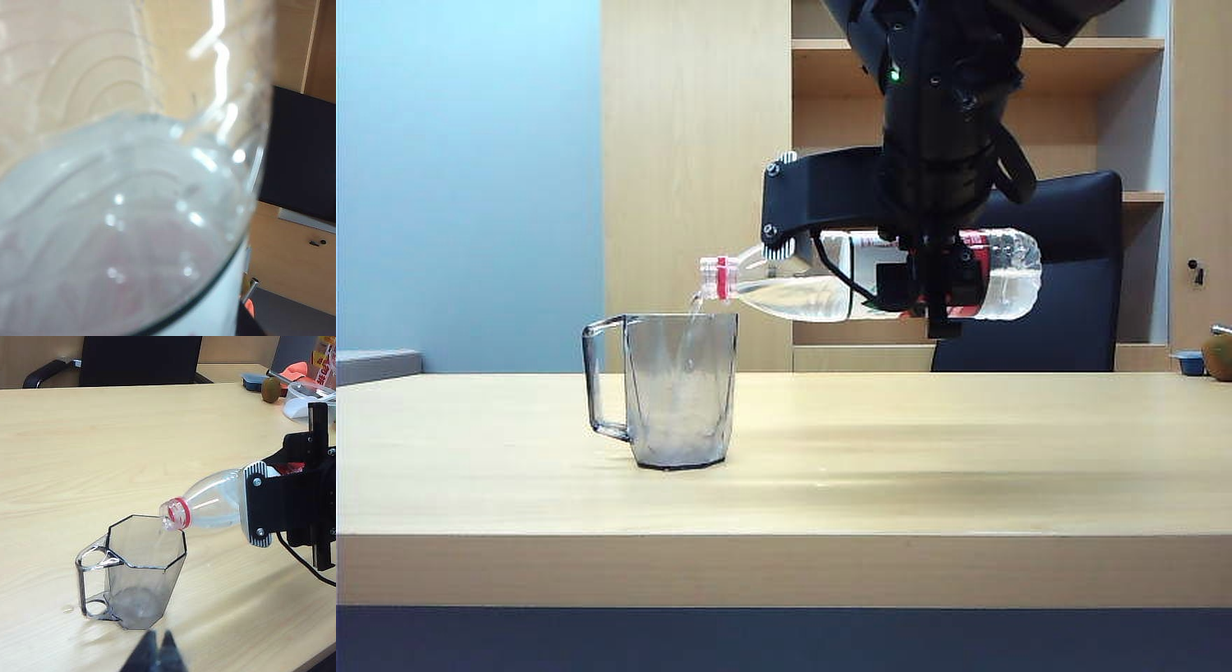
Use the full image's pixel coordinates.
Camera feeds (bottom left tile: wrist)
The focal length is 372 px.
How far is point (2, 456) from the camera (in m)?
0.614
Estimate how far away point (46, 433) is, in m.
0.700
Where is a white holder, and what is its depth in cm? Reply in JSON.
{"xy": [311, 395], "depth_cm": 103.9}
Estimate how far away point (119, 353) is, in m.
1.377
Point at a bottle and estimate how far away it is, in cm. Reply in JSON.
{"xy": [208, 504], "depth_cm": 36.5}
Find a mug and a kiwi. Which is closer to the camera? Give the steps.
Mug: at (140, 573), depth ≈ 34.3 cm
Kiwi: at (274, 387), depth ≈ 106.4 cm
Compare the depths: 34.3 < 106.4
Answer: mug
